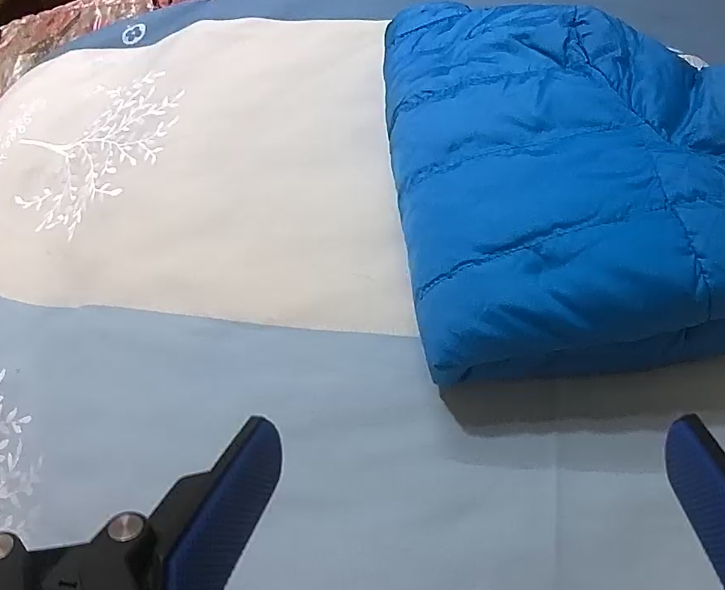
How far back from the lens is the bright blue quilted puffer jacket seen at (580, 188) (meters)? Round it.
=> It's 0.26 meters away.
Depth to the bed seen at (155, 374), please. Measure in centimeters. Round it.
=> 33 centimeters from the camera.
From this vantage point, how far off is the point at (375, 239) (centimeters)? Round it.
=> Depth: 36 centimeters.
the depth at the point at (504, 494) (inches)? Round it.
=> About 11 inches from the camera.
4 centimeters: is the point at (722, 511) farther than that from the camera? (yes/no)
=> Yes.
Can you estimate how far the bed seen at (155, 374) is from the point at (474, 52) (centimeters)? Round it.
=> It's about 32 centimeters.
